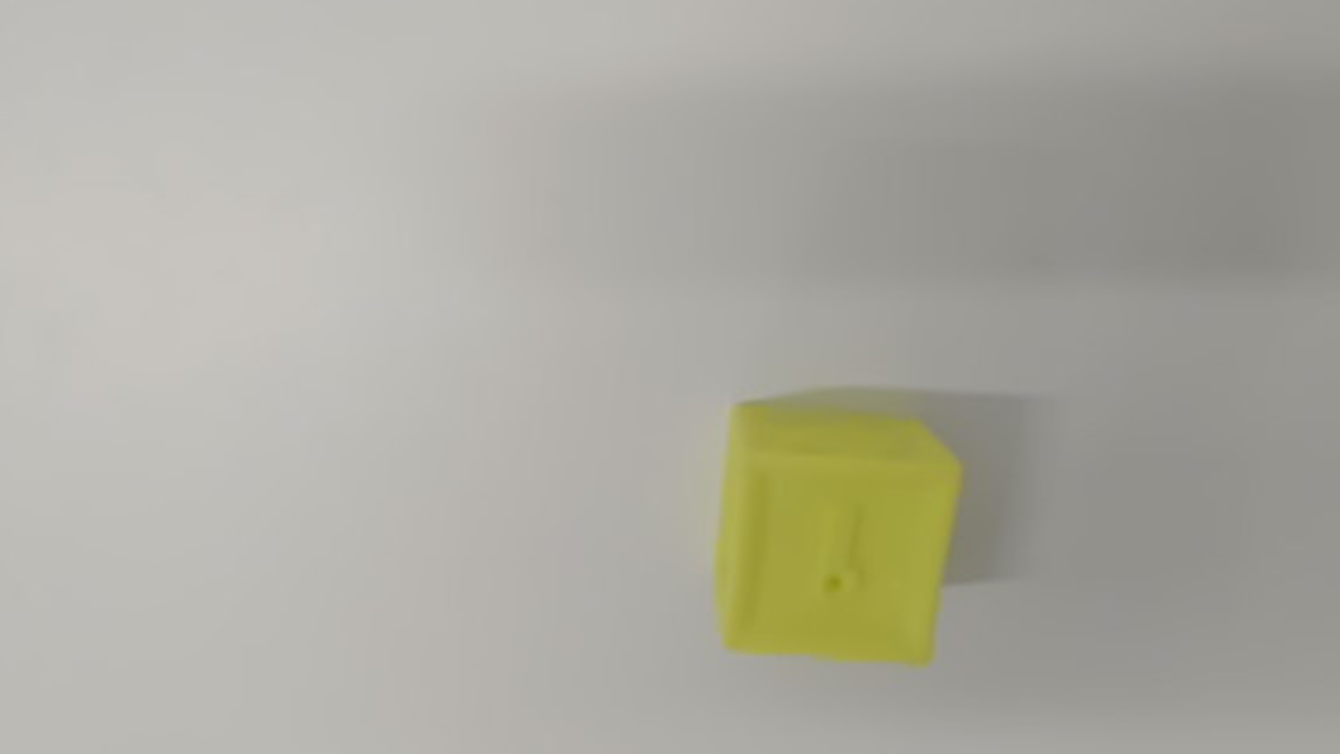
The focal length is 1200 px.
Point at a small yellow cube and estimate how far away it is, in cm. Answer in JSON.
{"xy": [840, 501], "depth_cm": 30.0}
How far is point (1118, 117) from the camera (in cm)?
31.7
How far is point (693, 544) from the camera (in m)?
0.356
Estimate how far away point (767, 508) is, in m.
0.300
